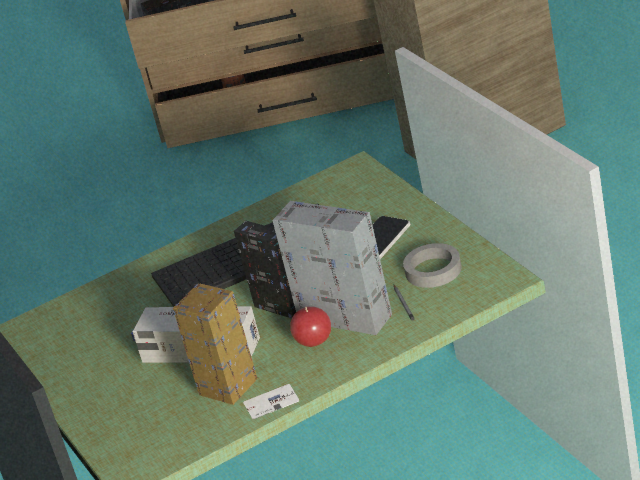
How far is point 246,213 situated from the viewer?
3.553m

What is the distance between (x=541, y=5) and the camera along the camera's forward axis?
4.564 m

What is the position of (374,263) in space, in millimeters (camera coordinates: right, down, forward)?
(94, 41, 3096)

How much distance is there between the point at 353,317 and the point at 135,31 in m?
1.831

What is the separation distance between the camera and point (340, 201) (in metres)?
3.520

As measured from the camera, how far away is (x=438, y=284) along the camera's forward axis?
10.560 feet

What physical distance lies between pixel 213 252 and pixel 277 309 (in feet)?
0.824

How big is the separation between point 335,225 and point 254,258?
217 mm

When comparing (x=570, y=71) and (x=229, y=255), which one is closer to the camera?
(x=229, y=255)

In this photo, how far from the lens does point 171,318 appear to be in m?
3.179

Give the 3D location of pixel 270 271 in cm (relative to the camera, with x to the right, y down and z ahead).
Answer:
(-8.8, 5.6, 318.7)

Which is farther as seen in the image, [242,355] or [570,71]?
[570,71]

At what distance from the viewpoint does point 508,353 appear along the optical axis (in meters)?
3.771

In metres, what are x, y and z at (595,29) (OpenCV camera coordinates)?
(0.798, -0.609, 5.179)

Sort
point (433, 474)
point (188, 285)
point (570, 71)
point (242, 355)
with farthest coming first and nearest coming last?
point (570, 71)
point (433, 474)
point (188, 285)
point (242, 355)

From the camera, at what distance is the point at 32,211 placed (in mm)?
4967

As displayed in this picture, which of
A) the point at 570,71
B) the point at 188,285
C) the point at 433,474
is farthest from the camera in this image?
the point at 570,71

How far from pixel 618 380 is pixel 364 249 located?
0.624 metres

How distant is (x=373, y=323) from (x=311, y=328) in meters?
0.110

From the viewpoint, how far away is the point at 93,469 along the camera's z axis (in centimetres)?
298.8

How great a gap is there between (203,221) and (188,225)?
41mm

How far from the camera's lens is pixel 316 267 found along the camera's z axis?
10.206 ft
